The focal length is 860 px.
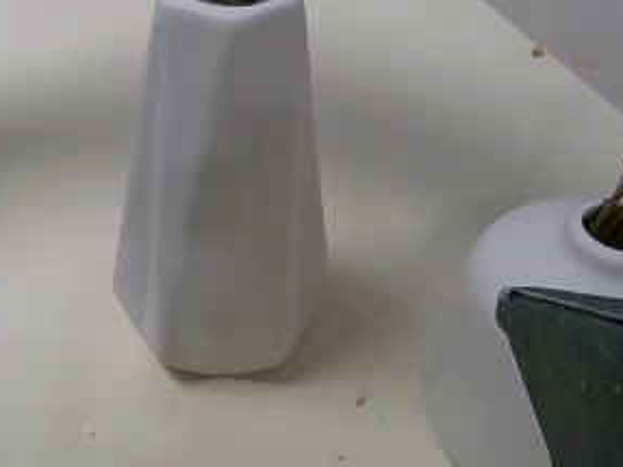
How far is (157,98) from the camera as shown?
249 mm

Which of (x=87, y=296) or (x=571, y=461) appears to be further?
(x=87, y=296)

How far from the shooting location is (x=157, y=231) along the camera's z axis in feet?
0.906

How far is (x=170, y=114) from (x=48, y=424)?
12.3cm

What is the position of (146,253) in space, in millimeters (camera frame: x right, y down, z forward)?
(-56, 7, 287)

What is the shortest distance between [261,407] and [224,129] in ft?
0.374

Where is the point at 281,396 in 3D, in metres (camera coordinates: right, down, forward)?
(-0.012, 0.059, 0.315)

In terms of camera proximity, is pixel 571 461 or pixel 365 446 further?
pixel 365 446

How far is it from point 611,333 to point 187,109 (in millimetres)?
173

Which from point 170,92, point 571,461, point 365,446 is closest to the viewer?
point 571,461

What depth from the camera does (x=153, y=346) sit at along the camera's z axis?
0.311 m

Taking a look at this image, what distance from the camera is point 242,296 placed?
28.7 centimetres

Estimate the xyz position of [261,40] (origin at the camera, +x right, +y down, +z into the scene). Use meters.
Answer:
(-0.014, -0.052, 0.231)

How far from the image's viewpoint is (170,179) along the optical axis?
0.260m

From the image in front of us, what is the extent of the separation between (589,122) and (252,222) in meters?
0.241

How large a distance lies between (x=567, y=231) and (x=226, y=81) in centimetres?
10.5

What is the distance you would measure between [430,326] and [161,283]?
0.113m

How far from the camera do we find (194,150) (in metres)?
0.250

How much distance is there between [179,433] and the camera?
299 millimetres

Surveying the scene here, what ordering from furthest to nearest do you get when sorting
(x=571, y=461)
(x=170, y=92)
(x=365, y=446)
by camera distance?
(x=365, y=446) > (x=170, y=92) > (x=571, y=461)

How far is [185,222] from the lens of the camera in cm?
26.7

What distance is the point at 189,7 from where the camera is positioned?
22.8 centimetres

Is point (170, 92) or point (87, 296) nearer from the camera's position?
point (170, 92)
